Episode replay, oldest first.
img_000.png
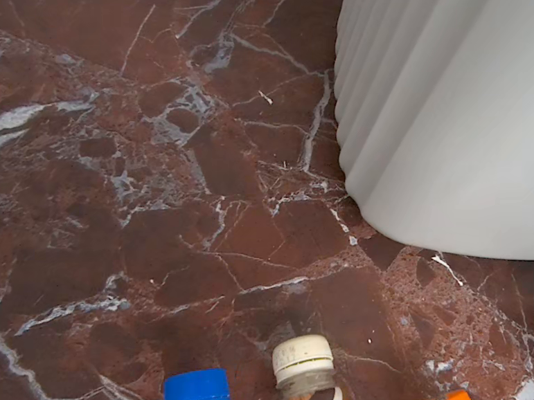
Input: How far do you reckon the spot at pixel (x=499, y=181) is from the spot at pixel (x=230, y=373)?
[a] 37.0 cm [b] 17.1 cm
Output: b
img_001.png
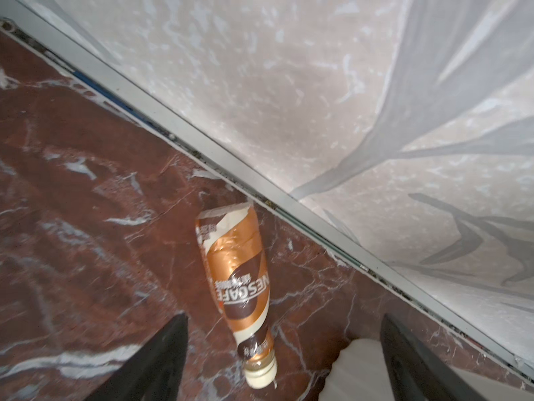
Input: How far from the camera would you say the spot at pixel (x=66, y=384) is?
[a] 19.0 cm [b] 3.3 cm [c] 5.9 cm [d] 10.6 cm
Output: a
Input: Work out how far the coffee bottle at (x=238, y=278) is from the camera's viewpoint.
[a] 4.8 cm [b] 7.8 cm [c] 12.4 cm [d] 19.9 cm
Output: d
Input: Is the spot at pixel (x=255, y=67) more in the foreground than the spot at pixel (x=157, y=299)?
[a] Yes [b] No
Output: a
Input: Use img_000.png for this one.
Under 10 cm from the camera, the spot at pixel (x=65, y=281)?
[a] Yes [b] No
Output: b
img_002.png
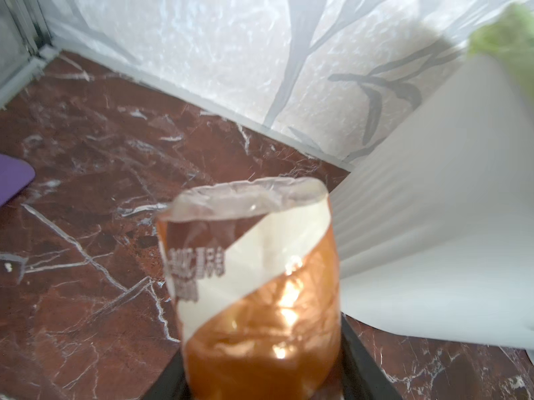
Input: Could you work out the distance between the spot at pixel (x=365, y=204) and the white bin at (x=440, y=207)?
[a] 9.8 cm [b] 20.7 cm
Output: a
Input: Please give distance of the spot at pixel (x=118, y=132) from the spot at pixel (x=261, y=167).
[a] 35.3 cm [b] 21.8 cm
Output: b
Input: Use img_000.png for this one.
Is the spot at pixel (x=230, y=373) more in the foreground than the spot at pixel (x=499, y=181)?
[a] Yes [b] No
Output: b
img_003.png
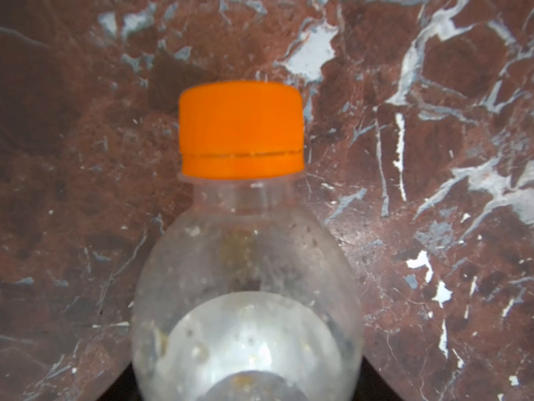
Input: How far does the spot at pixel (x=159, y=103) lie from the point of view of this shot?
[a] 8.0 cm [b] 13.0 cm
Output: a
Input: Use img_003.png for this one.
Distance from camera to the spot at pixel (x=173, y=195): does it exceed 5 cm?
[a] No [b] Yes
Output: b
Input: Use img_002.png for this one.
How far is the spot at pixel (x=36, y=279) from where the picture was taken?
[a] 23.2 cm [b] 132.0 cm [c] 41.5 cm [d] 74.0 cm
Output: a
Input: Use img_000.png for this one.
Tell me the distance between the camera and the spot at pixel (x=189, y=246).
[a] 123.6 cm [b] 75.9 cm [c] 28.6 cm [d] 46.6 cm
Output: c
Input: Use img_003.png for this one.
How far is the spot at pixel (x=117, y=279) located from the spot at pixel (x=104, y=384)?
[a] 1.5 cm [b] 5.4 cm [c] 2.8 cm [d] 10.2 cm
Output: b
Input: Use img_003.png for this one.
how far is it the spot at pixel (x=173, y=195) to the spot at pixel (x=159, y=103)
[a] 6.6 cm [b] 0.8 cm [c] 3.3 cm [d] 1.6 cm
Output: c
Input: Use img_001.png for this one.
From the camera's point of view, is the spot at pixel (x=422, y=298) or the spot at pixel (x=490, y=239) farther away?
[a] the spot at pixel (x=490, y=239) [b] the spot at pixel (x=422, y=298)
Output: b
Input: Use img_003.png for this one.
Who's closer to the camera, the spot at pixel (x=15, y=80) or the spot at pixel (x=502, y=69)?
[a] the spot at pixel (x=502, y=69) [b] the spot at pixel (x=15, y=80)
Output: b
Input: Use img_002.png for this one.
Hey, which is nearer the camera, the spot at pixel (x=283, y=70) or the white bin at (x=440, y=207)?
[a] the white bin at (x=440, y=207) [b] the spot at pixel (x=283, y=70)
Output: a
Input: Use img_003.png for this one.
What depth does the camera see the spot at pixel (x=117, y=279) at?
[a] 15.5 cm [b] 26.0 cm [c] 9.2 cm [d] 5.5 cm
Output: c
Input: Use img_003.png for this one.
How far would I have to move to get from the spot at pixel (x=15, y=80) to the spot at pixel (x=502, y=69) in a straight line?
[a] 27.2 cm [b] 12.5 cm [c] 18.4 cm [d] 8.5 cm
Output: c
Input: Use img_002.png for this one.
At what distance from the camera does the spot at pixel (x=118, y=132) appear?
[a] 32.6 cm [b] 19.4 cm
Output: a
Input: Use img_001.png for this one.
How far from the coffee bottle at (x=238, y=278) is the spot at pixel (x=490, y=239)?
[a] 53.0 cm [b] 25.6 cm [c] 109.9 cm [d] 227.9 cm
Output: b
